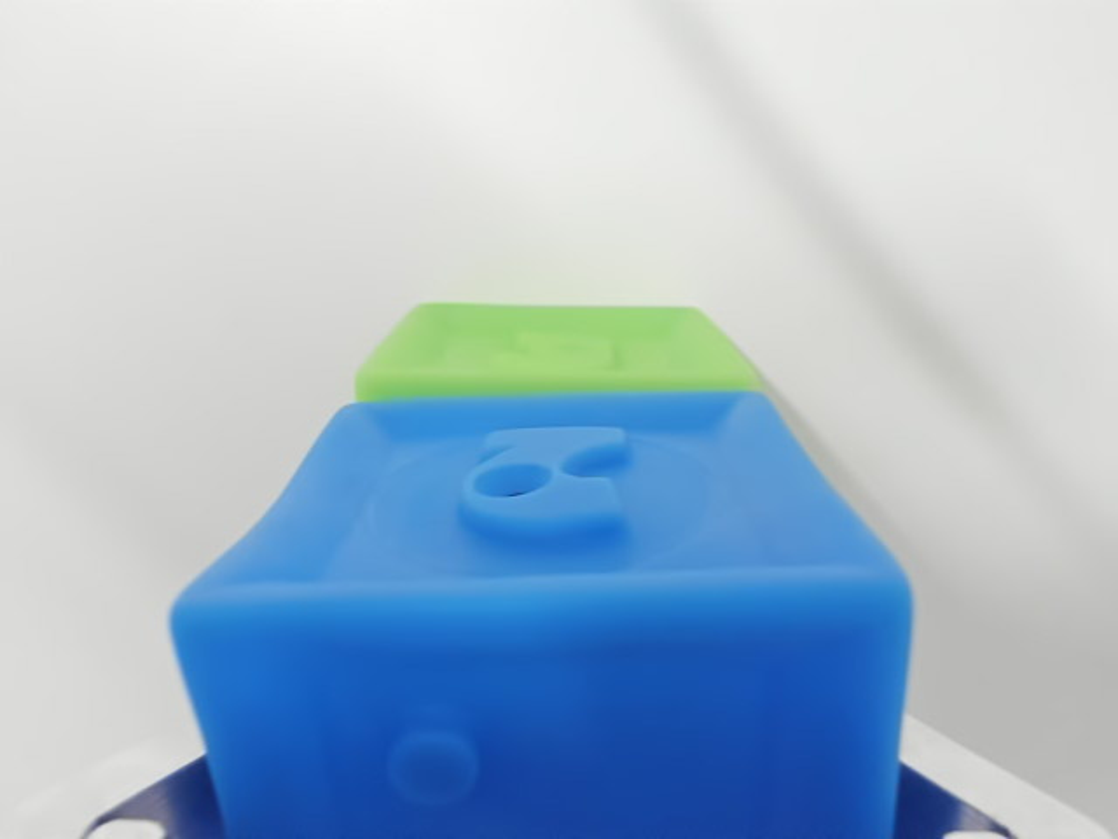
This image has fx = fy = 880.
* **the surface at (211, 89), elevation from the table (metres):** 0.000
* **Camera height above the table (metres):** 0.165
